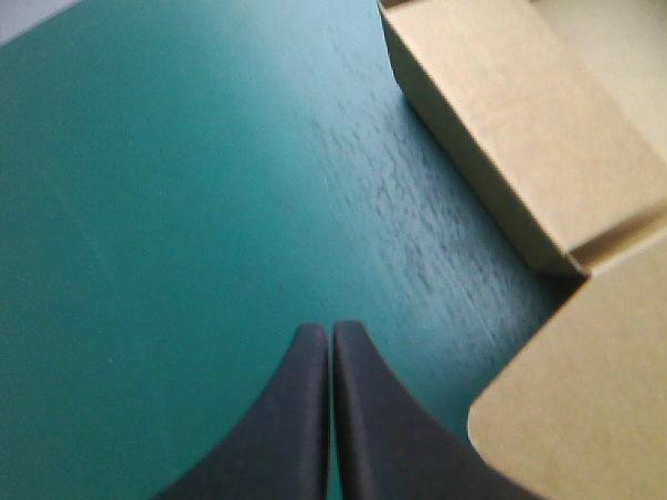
Seen from the camera, the point at column 3, row 355 lies at a depth of 18.5 inches.
The point at column 306, row 415 is at a depth of 3.2 inches.
Measured from the camera, the point at column 4, row 262 is 19.4 inches away.
The z-distance from the camera to the point at column 51, row 404 is 17.8 inches.
The actual distance between the point at column 4, row 262 and the point at column 24, row 102 is close to 6.3 inches.
The point at column 306, row 415 and the point at column 51, row 404 sit about 17.5 inches from each other.
The point at column 287, row 112 and the point at column 53, row 287 are 9.9 inches apart.
In camera coordinates, the point at column 287, row 112 has a depth of 17.9 inches.
